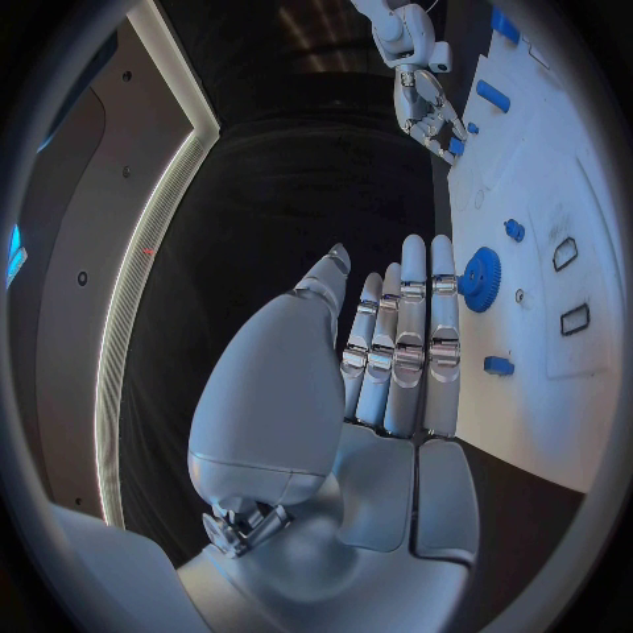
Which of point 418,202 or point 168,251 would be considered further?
point 168,251

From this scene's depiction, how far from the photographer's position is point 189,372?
58.5cm

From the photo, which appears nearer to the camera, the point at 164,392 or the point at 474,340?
the point at 474,340

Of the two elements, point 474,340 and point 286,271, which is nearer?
point 474,340

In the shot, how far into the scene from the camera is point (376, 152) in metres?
0.680

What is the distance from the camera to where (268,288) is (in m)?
0.602

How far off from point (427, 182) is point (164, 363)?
1.343 meters

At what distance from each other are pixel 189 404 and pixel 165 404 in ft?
0.561

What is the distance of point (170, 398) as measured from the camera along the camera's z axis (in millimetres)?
573

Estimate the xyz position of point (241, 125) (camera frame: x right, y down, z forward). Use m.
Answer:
(-0.605, -1.178, 0.998)

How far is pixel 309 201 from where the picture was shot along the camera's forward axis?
662 millimetres

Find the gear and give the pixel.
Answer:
(482,278)

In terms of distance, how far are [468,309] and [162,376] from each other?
3.351 feet

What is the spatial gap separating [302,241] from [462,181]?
1.672 feet

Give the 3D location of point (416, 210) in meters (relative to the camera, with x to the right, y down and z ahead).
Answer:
(0.363, -0.325, 0.580)

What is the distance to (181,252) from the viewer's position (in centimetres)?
75.5

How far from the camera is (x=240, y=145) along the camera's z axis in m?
0.901

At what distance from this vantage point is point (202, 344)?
0.601 meters
